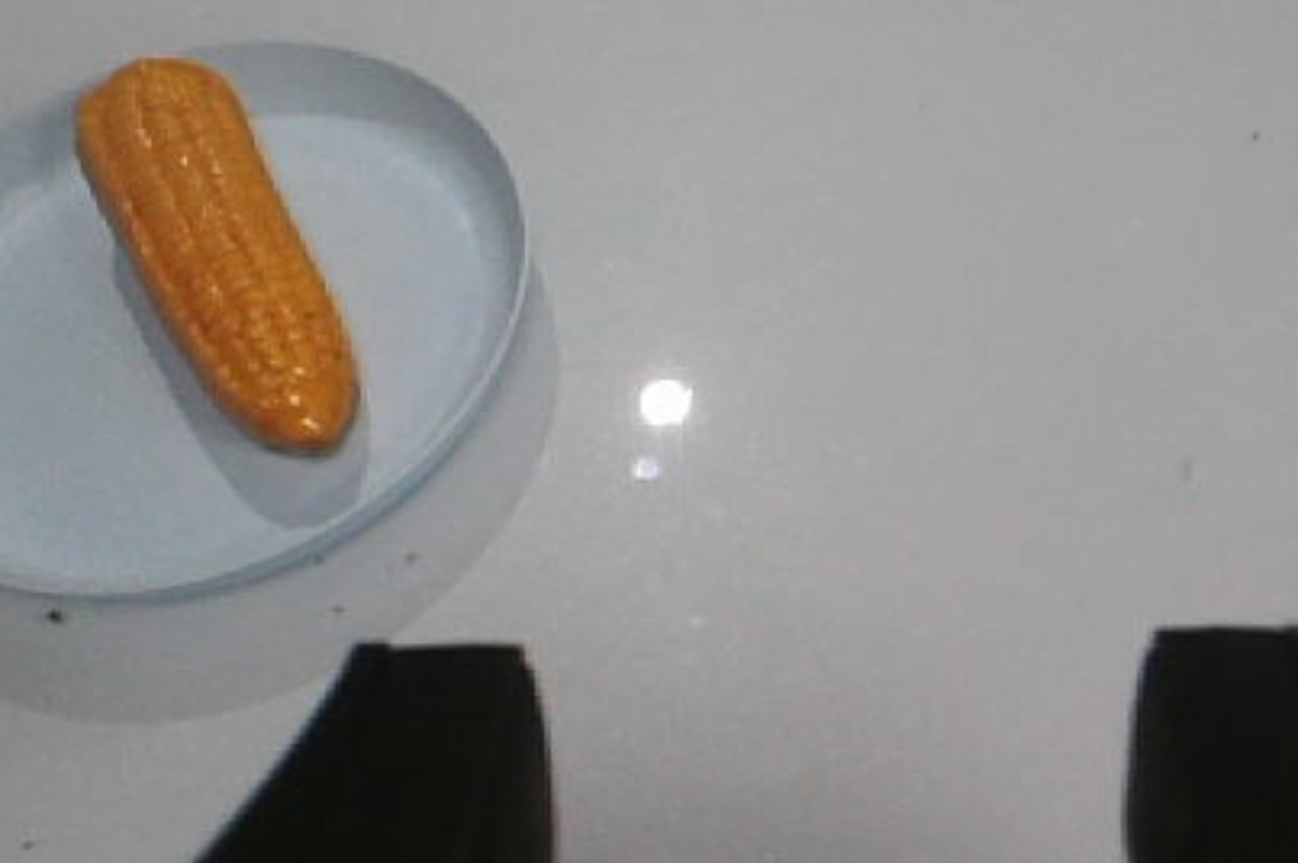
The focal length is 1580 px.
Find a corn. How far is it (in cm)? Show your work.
Position in the image: (175, 165)
Edge pixels: (148, 294), (294, 226)
Apparent span = sqrt((294 - 148)**2 + (294 - 226)**2) = 161 px
Real span ~ 4.0 cm
Distance from the camera = focal length * real span / apparent span = 1580 * 4.0 / 161 = 39.3 cm
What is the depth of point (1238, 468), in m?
0.407
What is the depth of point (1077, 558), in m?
0.395
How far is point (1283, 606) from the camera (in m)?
0.386
